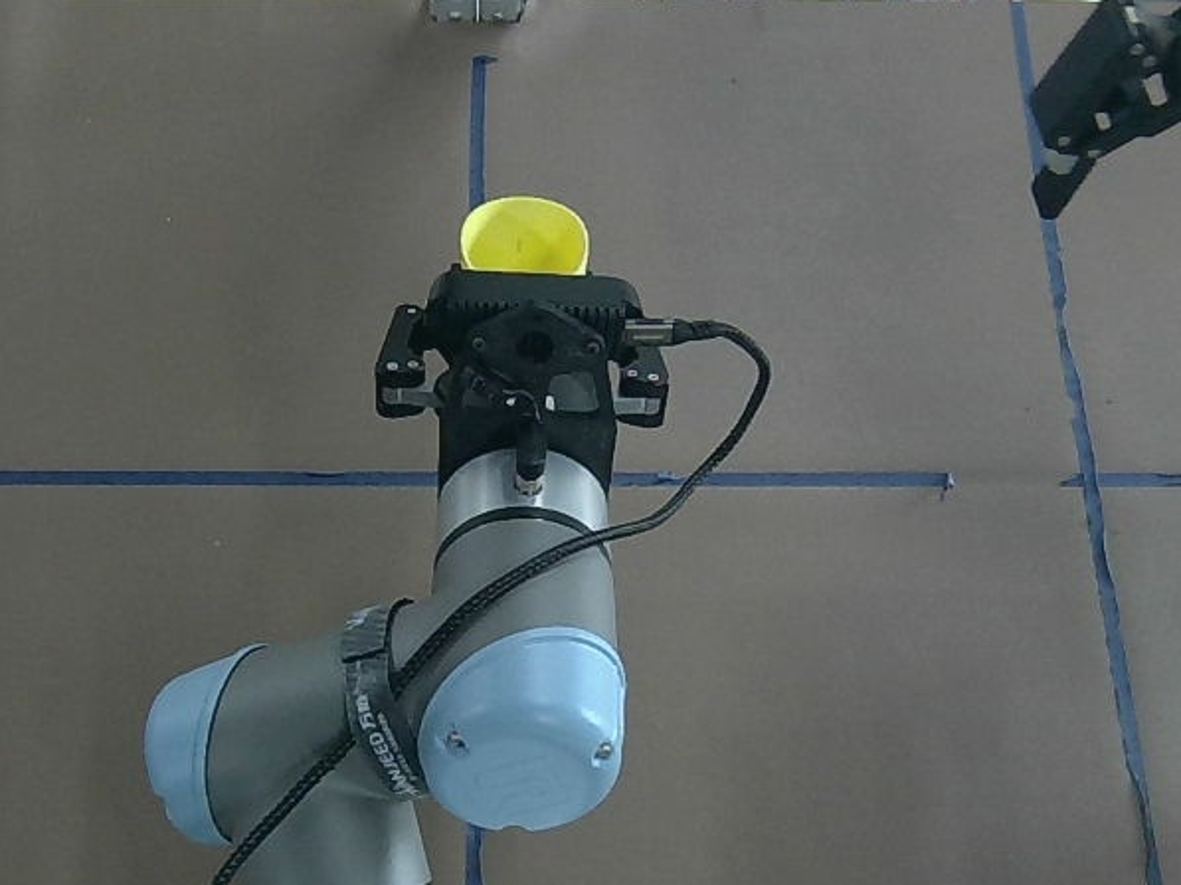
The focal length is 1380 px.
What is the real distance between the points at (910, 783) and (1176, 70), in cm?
41.5
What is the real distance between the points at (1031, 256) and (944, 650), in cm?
30.9
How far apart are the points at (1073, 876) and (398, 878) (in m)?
0.460
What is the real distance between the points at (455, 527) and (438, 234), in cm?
46.7
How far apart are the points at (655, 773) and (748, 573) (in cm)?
14.8
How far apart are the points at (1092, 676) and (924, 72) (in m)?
0.476
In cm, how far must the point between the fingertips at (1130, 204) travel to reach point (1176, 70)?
9.4
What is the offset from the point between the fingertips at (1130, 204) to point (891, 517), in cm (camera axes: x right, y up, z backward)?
-4.5, -12.4, -24.4
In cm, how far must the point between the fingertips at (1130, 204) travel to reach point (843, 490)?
28.1
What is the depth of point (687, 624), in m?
0.863
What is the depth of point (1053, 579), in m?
0.875
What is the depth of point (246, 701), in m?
0.545
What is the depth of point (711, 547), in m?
0.885
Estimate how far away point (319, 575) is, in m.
0.876
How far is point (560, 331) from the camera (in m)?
0.553
